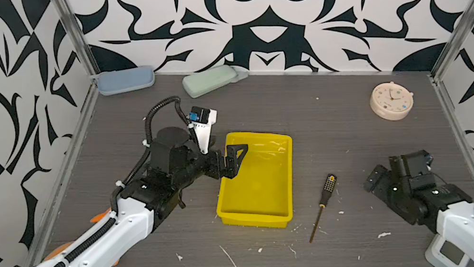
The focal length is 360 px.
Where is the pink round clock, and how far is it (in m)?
(392, 100), 1.129 m
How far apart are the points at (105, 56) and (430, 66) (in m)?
1.13
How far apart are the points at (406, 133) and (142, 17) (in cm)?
89.0
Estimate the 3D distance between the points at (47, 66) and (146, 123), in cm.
58.6
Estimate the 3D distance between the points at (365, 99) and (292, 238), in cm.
52.4
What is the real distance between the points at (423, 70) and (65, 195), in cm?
120.6
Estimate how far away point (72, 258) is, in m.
0.46
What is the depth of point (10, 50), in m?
0.85
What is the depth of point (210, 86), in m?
1.19
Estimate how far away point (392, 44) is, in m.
1.19
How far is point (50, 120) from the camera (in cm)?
101.8
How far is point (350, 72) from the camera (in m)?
1.27
